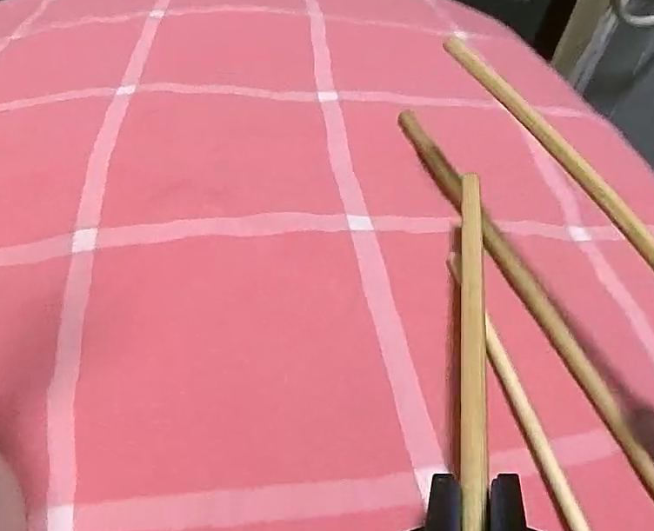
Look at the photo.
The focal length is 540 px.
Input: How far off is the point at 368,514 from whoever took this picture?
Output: The camera is 129 millimeters from the point at 368,514.
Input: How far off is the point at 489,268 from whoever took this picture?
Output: The camera is 199 millimeters from the point at 489,268.
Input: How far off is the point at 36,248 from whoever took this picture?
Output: The camera is 183 millimeters from the point at 36,248.
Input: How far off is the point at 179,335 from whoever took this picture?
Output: The camera is 164 millimeters from the point at 179,335.
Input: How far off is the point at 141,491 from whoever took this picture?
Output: The camera is 128 millimeters from the point at 141,491.
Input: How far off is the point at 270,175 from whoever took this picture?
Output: The camera is 223 millimeters from the point at 270,175.
